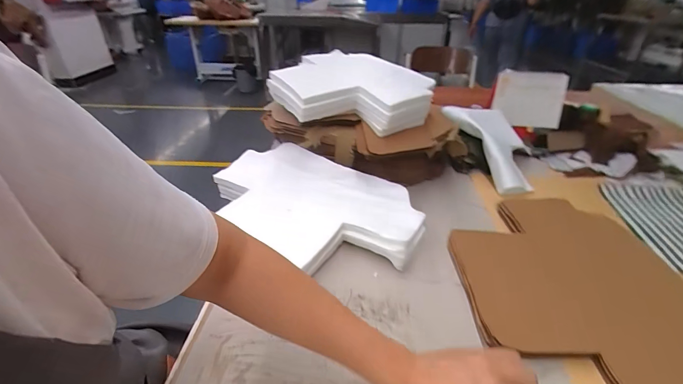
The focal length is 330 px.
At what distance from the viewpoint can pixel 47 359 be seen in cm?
15.8

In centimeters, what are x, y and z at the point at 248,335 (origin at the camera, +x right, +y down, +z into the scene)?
(-11.6, 18.0, 41.2)

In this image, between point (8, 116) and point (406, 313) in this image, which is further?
point (406, 313)

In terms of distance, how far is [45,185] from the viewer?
0.518ft

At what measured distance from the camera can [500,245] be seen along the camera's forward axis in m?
0.556

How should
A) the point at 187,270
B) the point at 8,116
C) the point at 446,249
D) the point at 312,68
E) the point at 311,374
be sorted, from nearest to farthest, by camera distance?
1. the point at 8,116
2. the point at 187,270
3. the point at 311,374
4. the point at 446,249
5. the point at 312,68

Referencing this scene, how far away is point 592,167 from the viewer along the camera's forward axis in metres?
0.772

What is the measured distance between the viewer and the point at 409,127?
67.4cm

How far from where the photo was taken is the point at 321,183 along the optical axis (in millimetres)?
650

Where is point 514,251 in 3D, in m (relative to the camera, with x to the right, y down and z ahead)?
(0.289, 0.100, 0.550)

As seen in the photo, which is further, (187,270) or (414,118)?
(414,118)

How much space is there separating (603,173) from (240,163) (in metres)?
0.804

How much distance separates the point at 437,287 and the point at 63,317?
43.8cm

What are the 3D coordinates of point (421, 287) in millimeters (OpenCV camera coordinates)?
(120, 144, 494)

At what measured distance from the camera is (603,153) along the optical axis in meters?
0.772

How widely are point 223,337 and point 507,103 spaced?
32.22 inches

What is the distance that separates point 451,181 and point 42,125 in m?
0.701

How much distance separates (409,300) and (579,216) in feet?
1.103

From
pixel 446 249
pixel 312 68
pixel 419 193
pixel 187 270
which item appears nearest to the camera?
pixel 187 270

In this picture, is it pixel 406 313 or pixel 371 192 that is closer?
pixel 406 313

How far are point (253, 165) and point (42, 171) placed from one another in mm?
529

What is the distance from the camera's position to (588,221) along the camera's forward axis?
54.8 centimetres

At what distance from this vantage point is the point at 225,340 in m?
0.407
